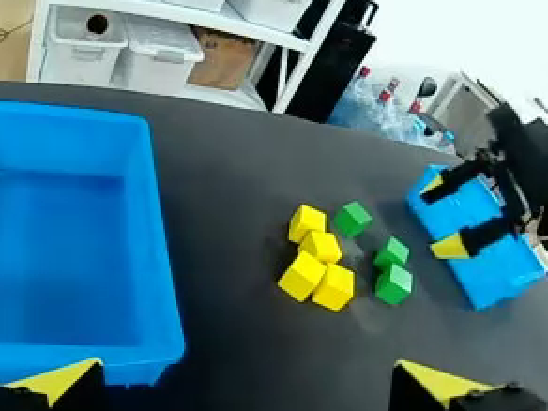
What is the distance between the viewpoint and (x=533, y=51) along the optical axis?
2.601m

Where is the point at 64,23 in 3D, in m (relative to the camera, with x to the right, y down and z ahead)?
(-0.755, -0.684, 1.198)

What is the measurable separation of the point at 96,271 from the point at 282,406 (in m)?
0.181

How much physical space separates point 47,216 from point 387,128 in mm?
1761

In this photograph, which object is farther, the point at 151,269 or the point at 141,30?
the point at 141,30

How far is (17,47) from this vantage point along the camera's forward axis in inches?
63.42

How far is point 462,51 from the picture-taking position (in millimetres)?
2438

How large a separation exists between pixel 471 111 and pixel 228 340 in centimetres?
293.2

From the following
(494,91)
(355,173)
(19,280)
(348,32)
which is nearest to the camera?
(19,280)

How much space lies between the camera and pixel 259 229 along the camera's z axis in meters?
0.413

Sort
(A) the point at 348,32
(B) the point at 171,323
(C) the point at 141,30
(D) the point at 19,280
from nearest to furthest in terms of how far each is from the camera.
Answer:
(B) the point at 171,323, (D) the point at 19,280, (C) the point at 141,30, (A) the point at 348,32

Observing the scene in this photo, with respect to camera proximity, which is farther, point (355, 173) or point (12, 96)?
point (355, 173)

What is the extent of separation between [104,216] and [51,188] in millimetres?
59

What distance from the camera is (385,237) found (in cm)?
51.5

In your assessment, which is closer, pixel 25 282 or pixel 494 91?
pixel 25 282

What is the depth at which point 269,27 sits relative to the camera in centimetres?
150.2

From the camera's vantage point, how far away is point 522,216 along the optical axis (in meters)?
0.331

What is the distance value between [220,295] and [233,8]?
4.821 feet

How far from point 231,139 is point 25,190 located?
0.274m

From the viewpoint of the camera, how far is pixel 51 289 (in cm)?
25.6

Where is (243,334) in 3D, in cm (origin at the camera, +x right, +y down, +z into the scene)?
(-2.5, 10.7, 31.3)

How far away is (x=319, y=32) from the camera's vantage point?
1572 millimetres

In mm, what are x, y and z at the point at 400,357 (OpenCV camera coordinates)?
(133, 155, 374)
